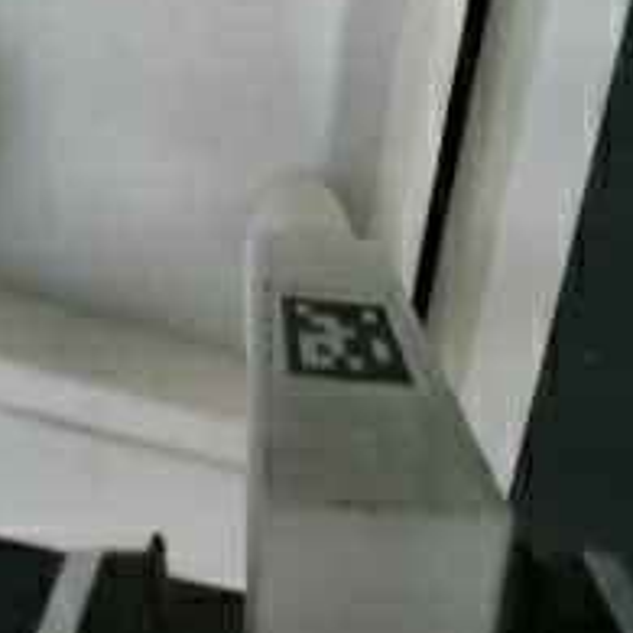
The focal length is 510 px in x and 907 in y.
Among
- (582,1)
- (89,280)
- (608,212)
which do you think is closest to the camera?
(582,1)

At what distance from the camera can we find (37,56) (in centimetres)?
12.9

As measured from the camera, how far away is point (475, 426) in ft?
0.465

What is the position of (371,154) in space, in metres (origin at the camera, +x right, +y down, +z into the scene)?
(0.016, -0.026, 0.147)

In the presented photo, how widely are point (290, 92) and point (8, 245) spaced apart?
0.080 metres

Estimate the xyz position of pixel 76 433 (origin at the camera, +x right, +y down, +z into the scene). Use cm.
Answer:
(-5.9, 1.6, 12.5)

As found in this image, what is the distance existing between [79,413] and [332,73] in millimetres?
82

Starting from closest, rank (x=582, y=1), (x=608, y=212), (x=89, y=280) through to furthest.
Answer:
(x=582, y=1) < (x=89, y=280) < (x=608, y=212)

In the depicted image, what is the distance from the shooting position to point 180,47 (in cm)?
13.4

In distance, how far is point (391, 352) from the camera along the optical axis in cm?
8.5

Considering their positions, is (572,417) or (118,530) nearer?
(118,530)

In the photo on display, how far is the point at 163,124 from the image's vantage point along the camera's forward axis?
137 millimetres

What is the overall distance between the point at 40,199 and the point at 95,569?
3.22 inches

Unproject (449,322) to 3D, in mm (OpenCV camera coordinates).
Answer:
(37, 1, 144)

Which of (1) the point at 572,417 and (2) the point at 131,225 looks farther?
(1) the point at 572,417

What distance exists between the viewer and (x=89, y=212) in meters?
0.139

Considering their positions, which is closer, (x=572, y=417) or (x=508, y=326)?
(x=508, y=326)

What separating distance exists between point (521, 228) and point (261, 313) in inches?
2.99

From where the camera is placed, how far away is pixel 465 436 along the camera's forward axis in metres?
0.071

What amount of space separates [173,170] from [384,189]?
0.191 ft

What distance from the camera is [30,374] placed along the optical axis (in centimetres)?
12.2

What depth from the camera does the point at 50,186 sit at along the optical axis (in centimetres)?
13.6

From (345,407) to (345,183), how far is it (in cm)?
8.1
